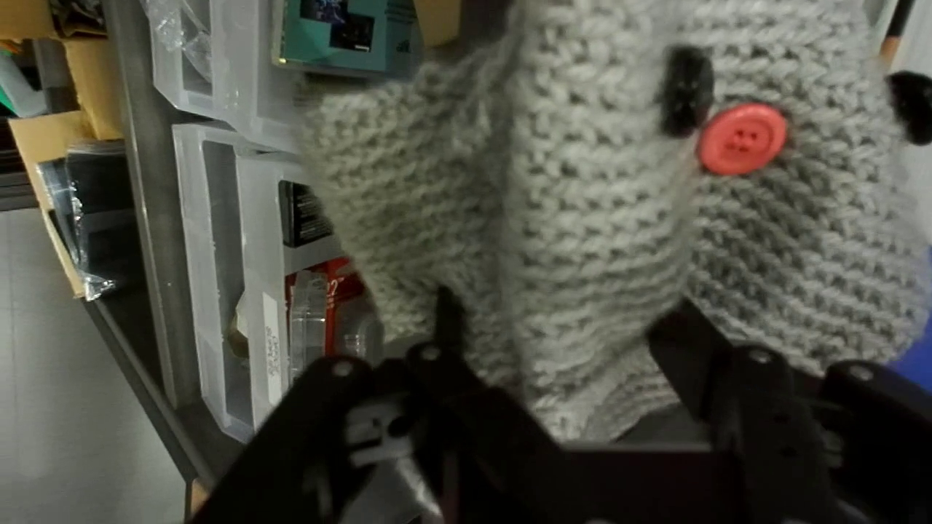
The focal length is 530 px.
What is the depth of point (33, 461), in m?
1.424
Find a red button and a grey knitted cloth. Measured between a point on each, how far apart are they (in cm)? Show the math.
Red button: at (743, 139), depth ≈ 12.8 cm
Grey knitted cloth: at (510, 188), depth ≈ 12.0 cm
Difference across the image ≈ 5.8 cm
Depth difference = 12.8 - 12.0 = 0.8 cm
Total distance = √(difference across the image² + depth difference²) = √(5.8² + 0.8²) = 5.9 cm
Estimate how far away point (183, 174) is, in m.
0.423
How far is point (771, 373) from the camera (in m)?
0.115
